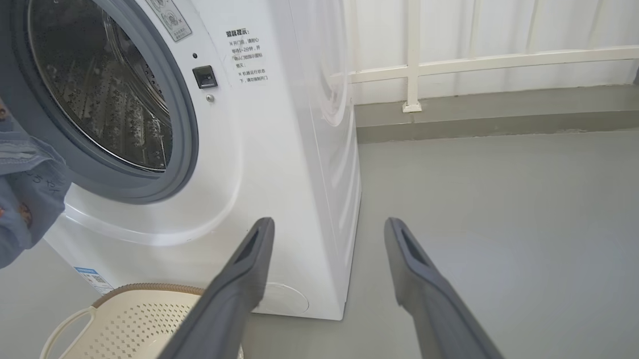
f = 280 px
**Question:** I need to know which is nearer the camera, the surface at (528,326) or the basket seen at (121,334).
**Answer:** surface at (528,326)

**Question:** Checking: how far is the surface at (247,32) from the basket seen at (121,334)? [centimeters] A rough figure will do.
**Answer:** 58

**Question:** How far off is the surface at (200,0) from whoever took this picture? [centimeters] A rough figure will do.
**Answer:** 23

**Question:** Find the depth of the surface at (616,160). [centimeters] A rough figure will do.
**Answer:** 71

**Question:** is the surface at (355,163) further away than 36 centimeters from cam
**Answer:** Yep

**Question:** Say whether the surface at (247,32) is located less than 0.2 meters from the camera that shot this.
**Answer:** Nope

